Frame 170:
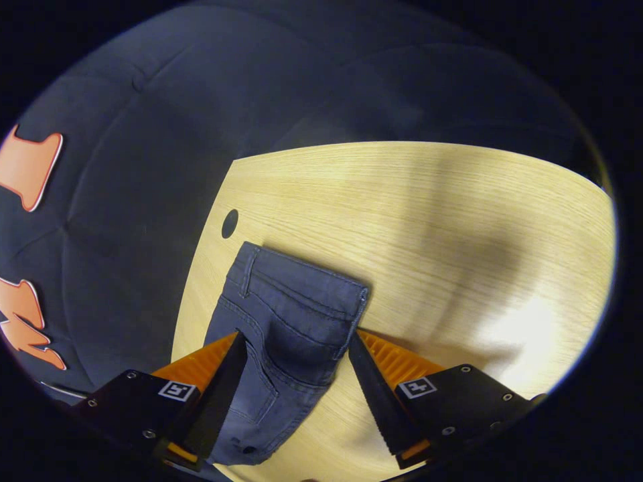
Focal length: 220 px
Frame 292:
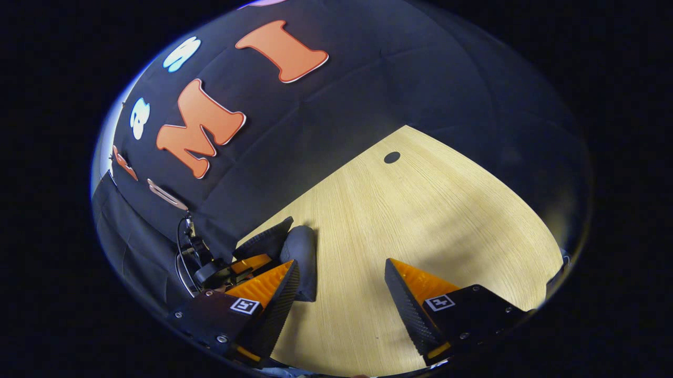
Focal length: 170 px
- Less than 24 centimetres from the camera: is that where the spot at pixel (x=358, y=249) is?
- No.
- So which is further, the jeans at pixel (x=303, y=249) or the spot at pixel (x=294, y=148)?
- The spot at pixel (x=294, y=148).
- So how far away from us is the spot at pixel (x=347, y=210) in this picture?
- 45 centimetres.
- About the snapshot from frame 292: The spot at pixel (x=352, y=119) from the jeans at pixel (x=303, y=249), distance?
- 46 centimetres.
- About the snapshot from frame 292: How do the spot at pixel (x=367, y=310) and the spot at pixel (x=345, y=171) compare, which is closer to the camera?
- The spot at pixel (x=367, y=310).
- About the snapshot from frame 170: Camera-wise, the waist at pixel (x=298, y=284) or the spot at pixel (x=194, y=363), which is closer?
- The spot at pixel (x=194, y=363).
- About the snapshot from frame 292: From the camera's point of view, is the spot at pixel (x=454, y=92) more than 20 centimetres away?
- Yes.
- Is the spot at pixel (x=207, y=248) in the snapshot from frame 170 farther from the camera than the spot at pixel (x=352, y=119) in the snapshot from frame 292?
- No.
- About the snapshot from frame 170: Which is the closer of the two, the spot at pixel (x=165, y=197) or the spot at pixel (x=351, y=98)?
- The spot at pixel (x=165, y=197).
